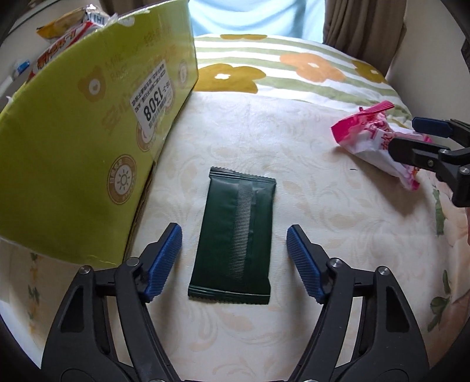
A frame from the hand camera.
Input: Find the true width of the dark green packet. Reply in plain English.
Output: The dark green packet measures 5.0 cm across.
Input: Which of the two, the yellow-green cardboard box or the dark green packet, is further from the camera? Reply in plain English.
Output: Between the yellow-green cardboard box and the dark green packet, the one lying at greater depth is the dark green packet.
